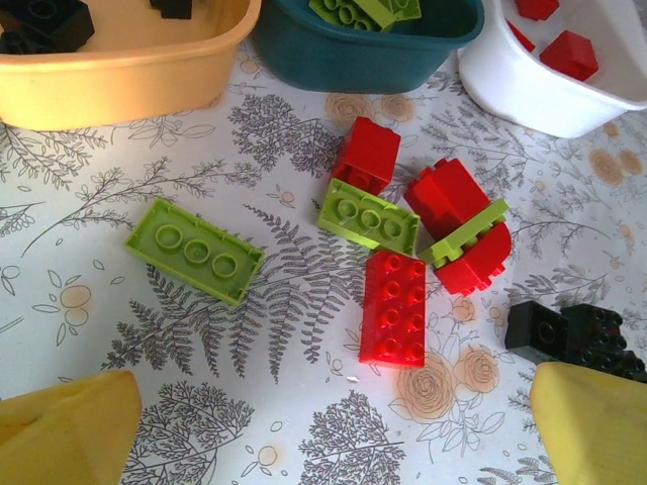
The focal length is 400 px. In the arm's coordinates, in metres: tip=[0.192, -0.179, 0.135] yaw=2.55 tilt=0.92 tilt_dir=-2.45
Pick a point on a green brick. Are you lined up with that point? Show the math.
Green brick: at (172, 239)
Going straight down, the gripper lands at: (249, 401)
Offset right in the image ≈ -0.047 m
Offset up in the image ≈ 0.078 m
Image right, in the arm's axes = (cos(yaw), sin(yaw)) = (cos(2.55), sin(2.55)) = (-0.830, 0.558)
Image up, in the arm's axes = (-sin(yaw), cos(yaw)) = (-0.558, -0.830)
Move = offset right * image right + offset up * image up = -0.047 * (-0.830, 0.558) + 0.078 * (-0.558, -0.830) = (-0.005, -0.091) m
Goal = tip + move = (0.192, -0.179) + (-0.005, -0.091) = (0.187, -0.270) m
Distance to move = sqrt((-0.005)^2 + (-0.091)^2) = 0.091 m
Lined up (within 0.02 m)? 0.091 >= 0.02, so no
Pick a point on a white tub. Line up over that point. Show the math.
White tub: at (506, 80)
Going straight down, the gripper lands at: (249, 401)
Offset right in the image ≈ 0.171 m
Offset up in the image ≈ 0.227 m
Image right, in the arm's axes = (cos(yaw), sin(yaw)) = (cos(2.55), sin(2.55)) = (-0.830, 0.558)
Image up, in the arm's axes = (-sin(yaw), cos(yaw)) = (-0.558, -0.830)
Move = offset right * image right + offset up * image up = 0.171 * (-0.830, 0.558) + 0.227 * (-0.558, -0.830) = (-0.269, -0.093) m
Goal = tip + move = (0.192, -0.179) + (-0.269, -0.093) = (-0.077, -0.272) m
Distance to move = sqrt((-0.269)^2 + (-0.093)^2) = 0.285 m
Lined up to begin with (within 0.02 m)? 0.285 >= 0.02, so no
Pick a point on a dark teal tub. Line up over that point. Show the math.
Dark teal tub: at (313, 55)
Going straight down, the gripper lands at: (249, 401)
Offset right in the image ≈ 0.017 m
Offset up in the image ≈ 0.197 m
Image right, in the arm's axes = (cos(yaw), sin(yaw)) = (cos(2.55), sin(2.55)) = (-0.830, 0.558)
Image up, in the arm's axes = (-sin(yaw), cos(yaw)) = (-0.558, -0.830)
Move = offset right * image right + offset up * image up = 0.017 * (-0.830, 0.558) + 0.197 * (-0.558, -0.830) = (-0.124, -0.154) m
Goal = tip + move = (0.192, -0.179) + (-0.124, -0.154) = (0.068, -0.333) m
Distance to move = sqrt((-0.124)^2 + (-0.154)^2) = 0.198 m
Lined up to begin with (within 0.02 m)? 0.198 >= 0.02, so no
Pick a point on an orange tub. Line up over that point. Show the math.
Orange tub: at (147, 65)
Going straight down, the gripper lands at: (249, 401)
Offset right in the image ≈ -0.068 m
Offset up in the image ≈ 0.141 m
Image right, in the arm's axes = (cos(yaw), sin(yaw)) = (cos(2.55), sin(2.55)) = (-0.830, 0.558)
Image up, in the arm's axes = (-sin(yaw), cos(yaw)) = (-0.558, -0.830)
Move = offset right * image right + offset up * image up = -0.068 * (-0.830, 0.558) + 0.141 * (-0.558, -0.830) = (-0.022, -0.155) m
Goal = tip + move = (0.192, -0.179) + (-0.022, -0.155) = (0.170, -0.334) m
Distance to move = sqrt((-0.022)^2 + (-0.155)^2) = 0.157 m
Lined up to begin with (within 0.02 m)? 0.157 >= 0.02, so no
